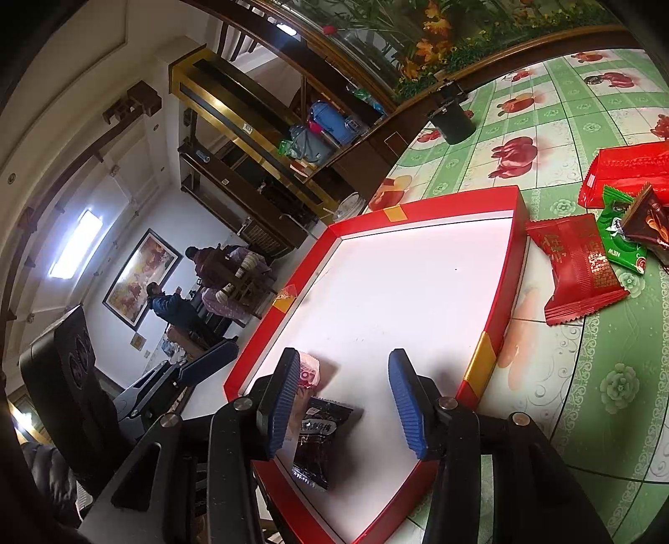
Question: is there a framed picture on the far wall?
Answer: Yes, a framed picture hangs on the far wall.

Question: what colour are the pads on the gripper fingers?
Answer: The gripper finger pads are blue.

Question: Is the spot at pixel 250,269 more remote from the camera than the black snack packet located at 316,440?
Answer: Yes.

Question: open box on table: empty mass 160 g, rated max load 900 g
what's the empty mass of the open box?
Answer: 160 g

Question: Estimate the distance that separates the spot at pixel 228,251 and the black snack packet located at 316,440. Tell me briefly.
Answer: About 11.4 feet, straight-line.

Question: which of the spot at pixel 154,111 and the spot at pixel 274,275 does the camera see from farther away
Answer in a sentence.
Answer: The spot at pixel 274,275 is further.

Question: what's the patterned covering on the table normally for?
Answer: protecting and decorating the table

